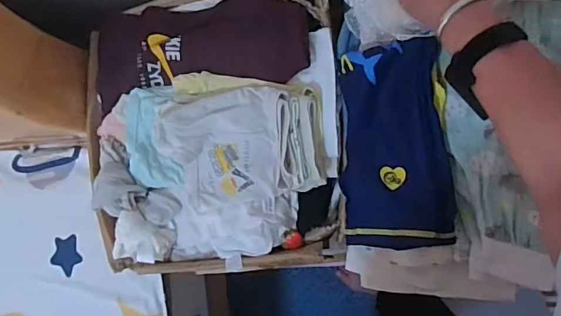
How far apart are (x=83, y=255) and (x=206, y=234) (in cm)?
41.2

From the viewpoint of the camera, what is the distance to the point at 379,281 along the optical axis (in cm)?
62.8

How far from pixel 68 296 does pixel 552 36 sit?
95.3 cm

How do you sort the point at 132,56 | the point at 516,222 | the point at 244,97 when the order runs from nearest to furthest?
the point at 516,222 → the point at 244,97 → the point at 132,56

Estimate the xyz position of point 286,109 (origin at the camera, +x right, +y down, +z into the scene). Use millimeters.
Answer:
(8, -60, 575)

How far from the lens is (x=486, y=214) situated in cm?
51.8

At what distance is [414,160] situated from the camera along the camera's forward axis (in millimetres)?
547

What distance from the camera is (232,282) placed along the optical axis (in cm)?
166.1

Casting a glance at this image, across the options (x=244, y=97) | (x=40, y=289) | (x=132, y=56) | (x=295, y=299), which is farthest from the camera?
(x=295, y=299)

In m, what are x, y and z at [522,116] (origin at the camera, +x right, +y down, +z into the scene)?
(0.203, -0.035, 0.390)

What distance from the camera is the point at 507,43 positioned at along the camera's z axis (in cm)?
42.1

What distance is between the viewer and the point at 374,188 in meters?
0.573

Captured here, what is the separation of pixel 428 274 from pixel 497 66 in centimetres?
29.9

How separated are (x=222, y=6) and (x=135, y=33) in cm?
13.1

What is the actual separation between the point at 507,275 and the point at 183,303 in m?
0.646

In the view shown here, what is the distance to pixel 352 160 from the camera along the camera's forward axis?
0.588 metres

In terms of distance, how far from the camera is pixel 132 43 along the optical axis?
26.06 inches

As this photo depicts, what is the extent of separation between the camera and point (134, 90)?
648 millimetres

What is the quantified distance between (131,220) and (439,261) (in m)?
0.408

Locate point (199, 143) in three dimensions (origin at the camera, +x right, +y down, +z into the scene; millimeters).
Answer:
(-106, -19, 611)

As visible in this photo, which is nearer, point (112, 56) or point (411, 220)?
point (411, 220)

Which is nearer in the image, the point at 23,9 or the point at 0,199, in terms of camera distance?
the point at 23,9

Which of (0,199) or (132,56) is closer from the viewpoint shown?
(132,56)
